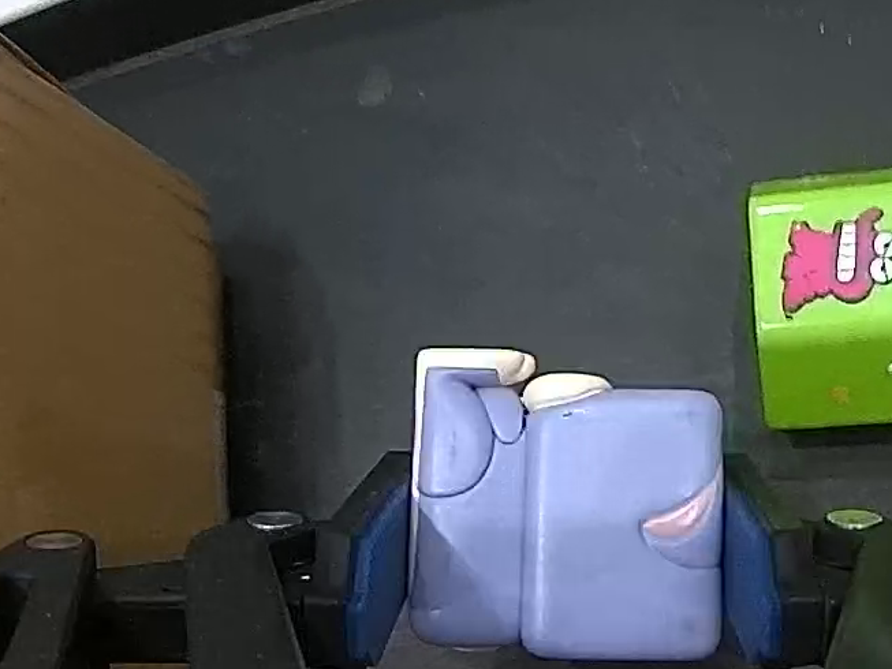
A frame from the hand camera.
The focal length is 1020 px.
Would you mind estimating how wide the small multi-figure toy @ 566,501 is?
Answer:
The small multi-figure toy @ 566,501: about 37 mm.
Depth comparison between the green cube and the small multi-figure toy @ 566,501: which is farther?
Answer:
The green cube is further.
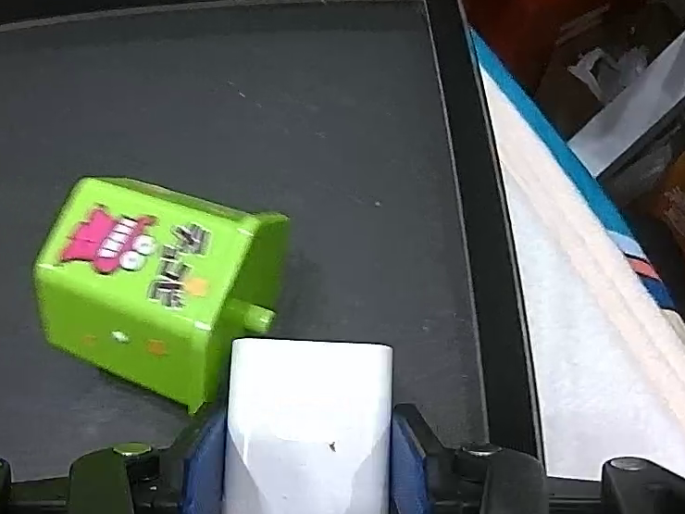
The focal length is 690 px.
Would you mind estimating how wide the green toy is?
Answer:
The green toy: about 55 mm.
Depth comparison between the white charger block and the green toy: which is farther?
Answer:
The green toy is further.
